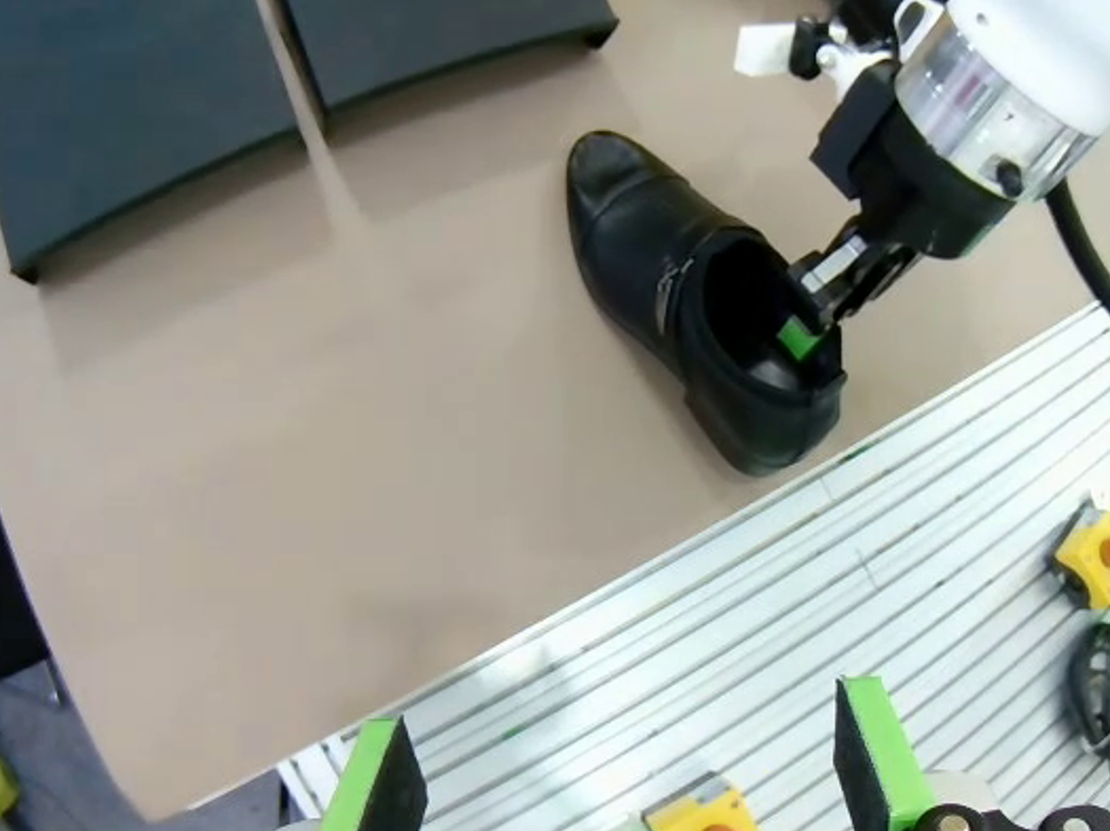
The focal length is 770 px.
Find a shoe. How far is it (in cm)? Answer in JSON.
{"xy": [683, 275], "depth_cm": 42.5}
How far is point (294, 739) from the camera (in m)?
0.434
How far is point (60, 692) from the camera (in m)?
1.159
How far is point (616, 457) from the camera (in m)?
0.498
